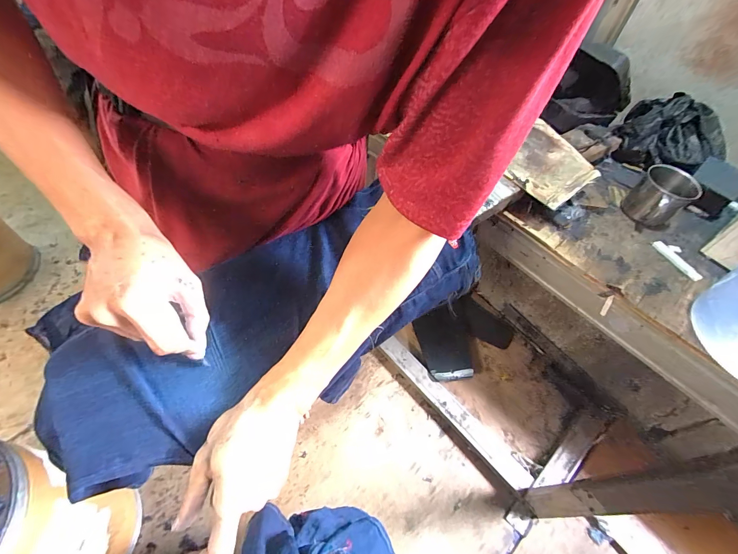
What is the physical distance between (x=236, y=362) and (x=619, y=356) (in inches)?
47.27

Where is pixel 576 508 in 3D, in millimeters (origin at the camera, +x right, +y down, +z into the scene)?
(505, 562, 820)

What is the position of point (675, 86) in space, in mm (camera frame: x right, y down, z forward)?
(662, -413, 730)

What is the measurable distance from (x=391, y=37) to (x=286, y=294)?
0.284 meters

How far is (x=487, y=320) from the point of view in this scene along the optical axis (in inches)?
54.56

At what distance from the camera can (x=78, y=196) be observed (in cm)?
28.5

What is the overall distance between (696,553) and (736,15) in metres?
1.352

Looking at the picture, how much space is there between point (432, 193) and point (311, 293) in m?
0.198

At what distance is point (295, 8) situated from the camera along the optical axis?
186 millimetres

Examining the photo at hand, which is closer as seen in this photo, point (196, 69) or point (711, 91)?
point (196, 69)

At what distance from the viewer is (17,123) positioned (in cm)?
26.5

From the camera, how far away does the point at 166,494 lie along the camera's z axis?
100.2 centimetres

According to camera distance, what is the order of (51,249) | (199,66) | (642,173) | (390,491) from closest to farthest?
(199,66)
(642,173)
(390,491)
(51,249)

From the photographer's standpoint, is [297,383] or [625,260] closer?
[297,383]

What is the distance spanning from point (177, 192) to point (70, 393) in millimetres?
220

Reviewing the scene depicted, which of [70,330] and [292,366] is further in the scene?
[70,330]

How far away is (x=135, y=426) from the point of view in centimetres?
31.4

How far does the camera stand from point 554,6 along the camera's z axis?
0.582 ft

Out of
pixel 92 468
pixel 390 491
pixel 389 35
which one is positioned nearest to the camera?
pixel 389 35

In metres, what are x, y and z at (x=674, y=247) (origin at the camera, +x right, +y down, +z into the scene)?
(0.476, -0.046, 0.525)

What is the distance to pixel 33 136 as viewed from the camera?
26.9 centimetres

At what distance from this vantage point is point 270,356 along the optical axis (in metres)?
0.368

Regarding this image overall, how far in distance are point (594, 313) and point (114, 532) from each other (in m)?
1.183
